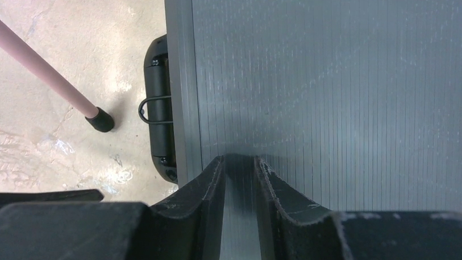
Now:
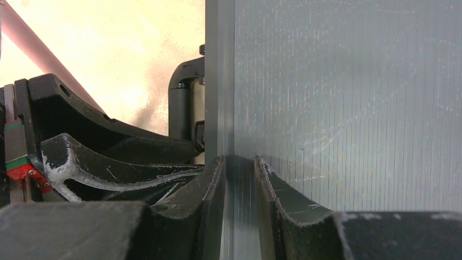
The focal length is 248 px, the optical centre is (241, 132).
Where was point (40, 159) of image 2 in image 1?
moved
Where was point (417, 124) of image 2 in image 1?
[382, 81]
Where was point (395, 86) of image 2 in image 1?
[357, 43]
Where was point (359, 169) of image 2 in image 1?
[324, 131]
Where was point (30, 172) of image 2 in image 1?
moved
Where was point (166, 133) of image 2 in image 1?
[146, 116]
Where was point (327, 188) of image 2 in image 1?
[293, 151]
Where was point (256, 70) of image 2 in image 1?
[214, 35]
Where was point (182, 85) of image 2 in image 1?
[156, 62]
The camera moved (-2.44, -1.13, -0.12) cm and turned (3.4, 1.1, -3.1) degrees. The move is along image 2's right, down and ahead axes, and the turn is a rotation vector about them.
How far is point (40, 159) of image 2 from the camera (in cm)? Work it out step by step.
In image 1: it moved, so can't triangulate
Depth ≈ 9.8 cm
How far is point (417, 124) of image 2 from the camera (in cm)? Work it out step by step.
In image 1: (382, 81)
Lens distortion: small
Corrected for the turn = (382, 81) rotated by (-3.4, -1.1, 3.1) degrees = (377, 104)
Disparity in x = 377 - 417 = -40 px
Pixels from centre = 377 - 241 = 136 px
Depth = (focal length · move right - pixels from centre · move ahead) / disparity = (248 · (-2.44) - 136 · (-0.12)) / (-40) = (-605.12 - (-16.32)) / (-40) = -588.8 / (-40) = 14.7 cm
